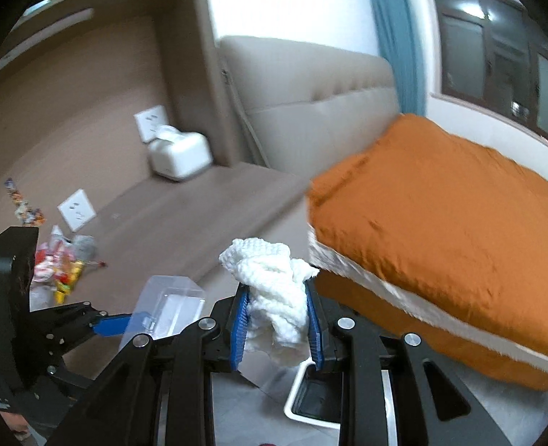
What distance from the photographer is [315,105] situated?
72.3 centimetres

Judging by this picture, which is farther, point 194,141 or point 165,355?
point 194,141

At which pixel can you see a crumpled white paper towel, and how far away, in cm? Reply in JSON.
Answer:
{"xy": [274, 280], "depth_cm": 10.6}

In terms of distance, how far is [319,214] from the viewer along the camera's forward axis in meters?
0.751

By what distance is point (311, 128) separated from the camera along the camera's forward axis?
28.52 inches

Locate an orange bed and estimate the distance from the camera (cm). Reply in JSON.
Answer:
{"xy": [439, 230], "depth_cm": 60.0}

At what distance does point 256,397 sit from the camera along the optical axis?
72.0 centimetres

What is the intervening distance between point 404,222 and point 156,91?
85.6cm

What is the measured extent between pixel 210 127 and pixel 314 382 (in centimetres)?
93.7

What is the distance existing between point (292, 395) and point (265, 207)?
1.764 feet

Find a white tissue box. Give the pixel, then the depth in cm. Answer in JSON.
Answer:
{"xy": [180, 158], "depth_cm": 44.6}

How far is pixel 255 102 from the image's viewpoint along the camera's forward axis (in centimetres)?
58.7

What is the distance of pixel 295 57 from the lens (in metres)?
0.607

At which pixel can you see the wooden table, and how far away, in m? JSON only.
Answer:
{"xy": [169, 223], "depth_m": 0.357}

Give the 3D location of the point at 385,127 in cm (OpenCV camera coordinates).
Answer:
(74.2, -64.9, 125.7)

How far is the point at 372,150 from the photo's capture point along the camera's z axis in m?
1.070

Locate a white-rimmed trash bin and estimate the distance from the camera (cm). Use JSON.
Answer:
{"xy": [313, 396], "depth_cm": 66.4}

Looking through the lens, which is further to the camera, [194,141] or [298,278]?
[194,141]

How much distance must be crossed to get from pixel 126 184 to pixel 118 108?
210 millimetres

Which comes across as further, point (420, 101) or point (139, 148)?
point (420, 101)

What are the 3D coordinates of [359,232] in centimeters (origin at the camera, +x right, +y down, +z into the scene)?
(27.0, 2.8, 66.6)

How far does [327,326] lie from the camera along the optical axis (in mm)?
76
